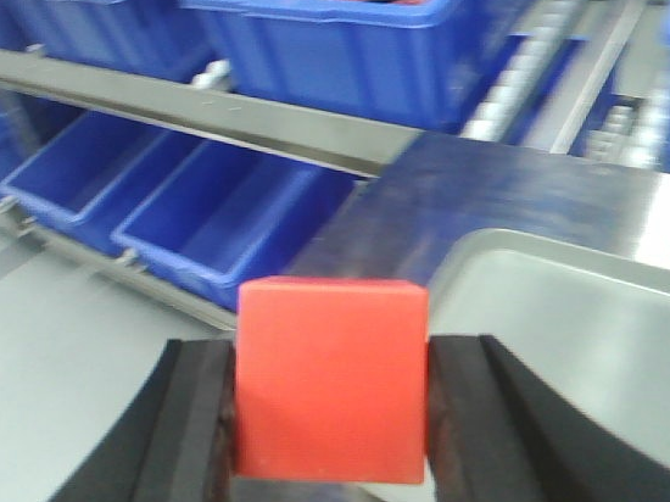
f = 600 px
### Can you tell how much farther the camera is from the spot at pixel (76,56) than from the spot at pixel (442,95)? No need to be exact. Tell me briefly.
That's about 42cm.

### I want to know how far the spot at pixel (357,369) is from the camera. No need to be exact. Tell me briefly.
That's 11cm.

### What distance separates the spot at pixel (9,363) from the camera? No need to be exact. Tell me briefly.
I'd estimate 153cm.

